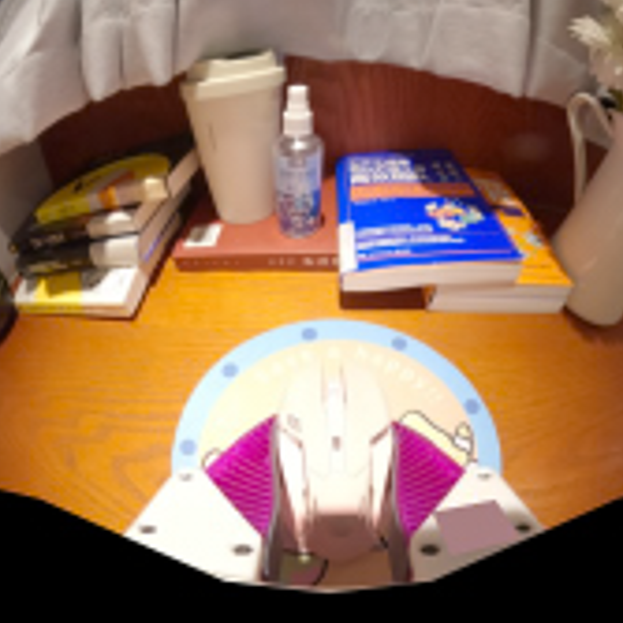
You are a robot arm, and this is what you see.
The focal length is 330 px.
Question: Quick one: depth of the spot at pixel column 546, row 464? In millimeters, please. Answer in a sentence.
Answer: It's about 169 mm away.

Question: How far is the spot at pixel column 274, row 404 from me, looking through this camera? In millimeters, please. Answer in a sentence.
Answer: I'd say 216 mm.

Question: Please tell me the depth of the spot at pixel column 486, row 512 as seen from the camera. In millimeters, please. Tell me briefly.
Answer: Close to 71 mm.

